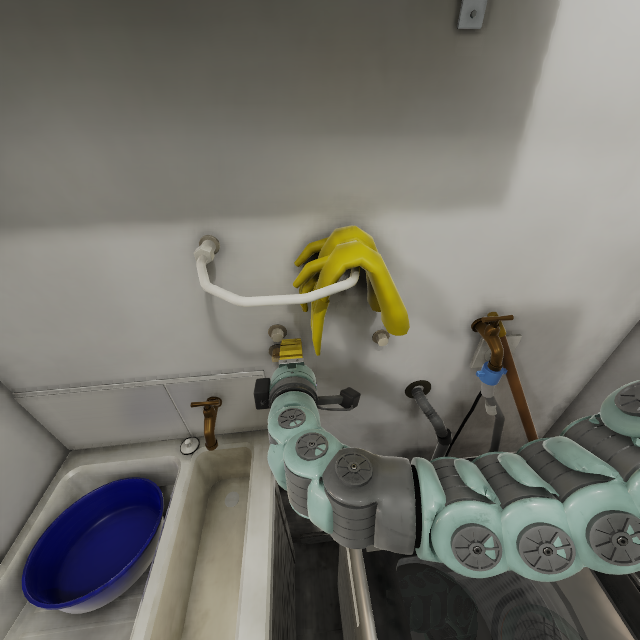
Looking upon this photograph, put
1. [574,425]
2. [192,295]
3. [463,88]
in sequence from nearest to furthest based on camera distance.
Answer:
[574,425] < [463,88] < [192,295]

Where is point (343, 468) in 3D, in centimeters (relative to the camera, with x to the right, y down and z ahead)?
(2.1, 13.5, 25.6)

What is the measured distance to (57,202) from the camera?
348mm

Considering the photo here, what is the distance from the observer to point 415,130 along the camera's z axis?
0.342 meters

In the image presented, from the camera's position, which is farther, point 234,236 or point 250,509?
point 250,509

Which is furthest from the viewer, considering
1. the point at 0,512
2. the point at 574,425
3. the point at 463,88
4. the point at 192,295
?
the point at 0,512

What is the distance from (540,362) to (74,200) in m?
0.885

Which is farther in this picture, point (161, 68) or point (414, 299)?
point (414, 299)

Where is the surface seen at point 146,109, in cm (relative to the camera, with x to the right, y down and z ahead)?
(-18.7, -22.7, 30.4)

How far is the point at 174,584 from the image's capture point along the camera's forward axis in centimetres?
48.7

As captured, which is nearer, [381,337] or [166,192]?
[166,192]

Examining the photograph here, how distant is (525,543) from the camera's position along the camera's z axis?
8.16 inches

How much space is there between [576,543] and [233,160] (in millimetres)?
478

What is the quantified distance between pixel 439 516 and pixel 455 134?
16.22 inches

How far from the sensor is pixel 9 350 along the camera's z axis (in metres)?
0.470

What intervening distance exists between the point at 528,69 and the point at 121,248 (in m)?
0.546

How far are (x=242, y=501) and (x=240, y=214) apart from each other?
63.7 cm

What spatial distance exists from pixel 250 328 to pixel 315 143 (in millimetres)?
299

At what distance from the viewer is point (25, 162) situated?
0.321m

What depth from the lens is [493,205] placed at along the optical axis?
0.407 meters

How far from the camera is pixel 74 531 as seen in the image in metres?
0.570

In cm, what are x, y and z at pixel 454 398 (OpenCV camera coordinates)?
(32.7, 19.1, 68.4)

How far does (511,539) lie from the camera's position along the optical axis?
21.1 cm
